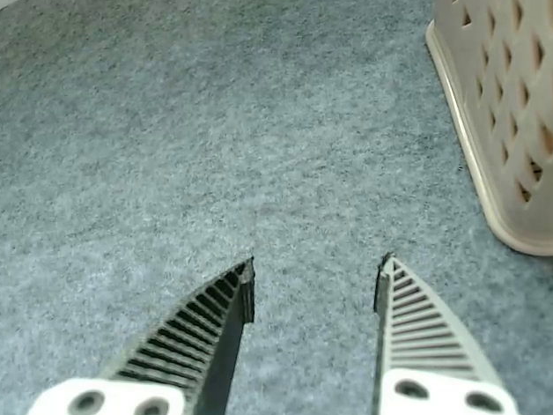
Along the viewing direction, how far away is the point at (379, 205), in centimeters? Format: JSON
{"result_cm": 18.4}
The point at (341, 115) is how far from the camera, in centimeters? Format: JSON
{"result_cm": 21.3}
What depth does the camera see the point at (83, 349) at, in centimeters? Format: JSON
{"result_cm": 19.5}
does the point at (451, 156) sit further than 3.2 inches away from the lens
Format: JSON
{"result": true}
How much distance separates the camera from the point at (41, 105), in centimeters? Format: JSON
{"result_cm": 29.8}
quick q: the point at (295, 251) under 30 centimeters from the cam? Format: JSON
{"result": true}
